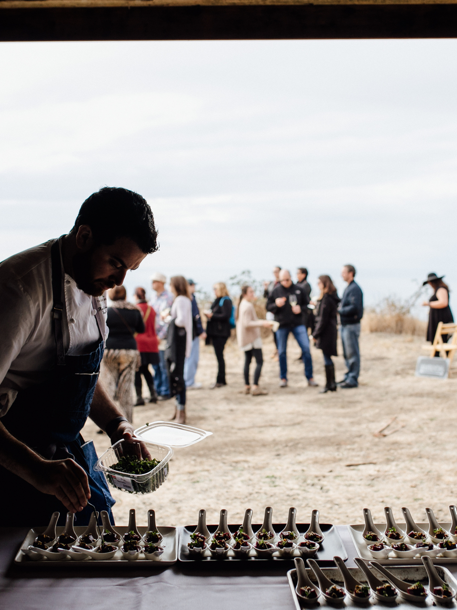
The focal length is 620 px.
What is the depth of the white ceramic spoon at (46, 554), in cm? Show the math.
Edge pixels: (26, 549), (66, 557)
Actual size parallel to the image plane ≈ 9.4 cm
Size in pixels = sqrt((66 - 26)^2 + (557 - 549)^2) = 41 px
Distance from the camera = focal length * actual size / size in pixels = 620 * 9.4 / 41 = 142.1 cm
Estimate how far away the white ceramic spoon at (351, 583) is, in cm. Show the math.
Edge pixels: (333, 558), (369, 595)
Actual size parallel to the image plane ≈ 10.6 cm
Size in pixels = sqrt((369 - 333)^2 + (595 - 558)^2) = 52 px
Distance from the camera = focal length * actual size / size in pixels = 620 * 10.6 / 52 = 126.4 cm
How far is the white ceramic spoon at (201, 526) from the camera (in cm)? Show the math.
Edge pixels: (201, 509), (193, 537)
Actual size parallel to the image plane ≈ 7.6 cm
Size in pixels = sqrt((201 - 193)^2 + (537 - 509)^2) = 29 px
Distance from the camera = focal length * actual size / size in pixels = 620 * 7.6 / 29 = 162.5 cm
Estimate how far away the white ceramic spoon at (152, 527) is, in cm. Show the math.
Edge pixels: (149, 509), (159, 542)
Actual size parallel to the image plane ≈ 8.6 cm
Size in pixels = sqrt((159 - 149)^2 + (542 - 509)^2) = 34 px
Distance from the camera = focal length * actual size / size in pixels = 620 * 8.6 / 34 = 156.8 cm
